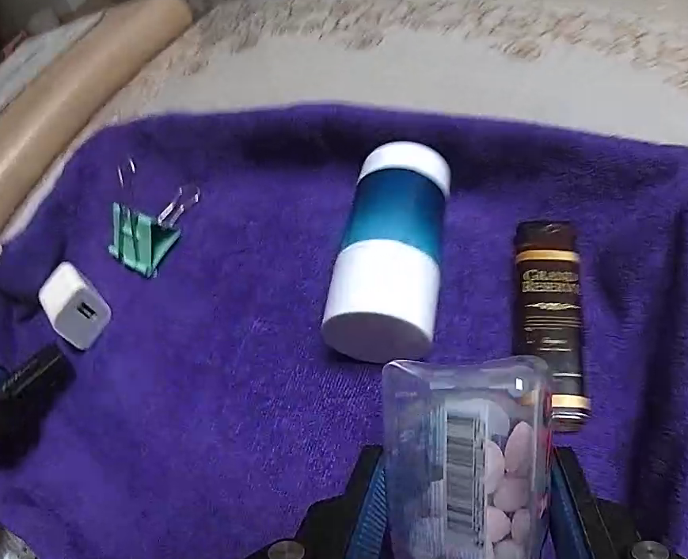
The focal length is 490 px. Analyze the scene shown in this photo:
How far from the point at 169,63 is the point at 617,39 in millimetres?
372

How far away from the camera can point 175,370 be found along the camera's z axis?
19.3 centimetres

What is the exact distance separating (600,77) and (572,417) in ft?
0.697

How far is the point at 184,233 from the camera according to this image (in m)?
0.239

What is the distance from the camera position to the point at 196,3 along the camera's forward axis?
4.581 ft

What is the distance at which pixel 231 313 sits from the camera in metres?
0.200

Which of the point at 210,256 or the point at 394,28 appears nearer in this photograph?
the point at 210,256

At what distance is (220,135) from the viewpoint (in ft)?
0.789

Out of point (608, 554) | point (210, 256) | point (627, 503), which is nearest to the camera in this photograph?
point (608, 554)

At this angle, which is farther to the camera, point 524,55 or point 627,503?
point 524,55

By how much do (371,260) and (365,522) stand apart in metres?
0.083

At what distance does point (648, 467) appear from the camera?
110 mm

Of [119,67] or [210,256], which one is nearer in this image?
[210,256]

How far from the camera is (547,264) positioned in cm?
16.0

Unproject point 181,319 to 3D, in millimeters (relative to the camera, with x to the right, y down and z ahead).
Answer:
(-73, 16, 208)

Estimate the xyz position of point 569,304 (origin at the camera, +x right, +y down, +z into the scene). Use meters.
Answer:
(0.074, 0.007, 0.149)

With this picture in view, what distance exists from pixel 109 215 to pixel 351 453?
0.207m

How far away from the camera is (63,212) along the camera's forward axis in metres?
0.259

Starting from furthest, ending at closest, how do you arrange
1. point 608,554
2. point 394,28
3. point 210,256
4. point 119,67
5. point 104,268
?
1. point 119,67
2. point 394,28
3. point 104,268
4. point 210,256
5. point 608,554

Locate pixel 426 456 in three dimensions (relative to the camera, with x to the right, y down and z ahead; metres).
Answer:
(0.015, 0.034, 0.088)

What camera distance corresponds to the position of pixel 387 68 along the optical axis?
0.290 meters

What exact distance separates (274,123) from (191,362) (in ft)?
0.372

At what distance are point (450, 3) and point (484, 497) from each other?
0.364m
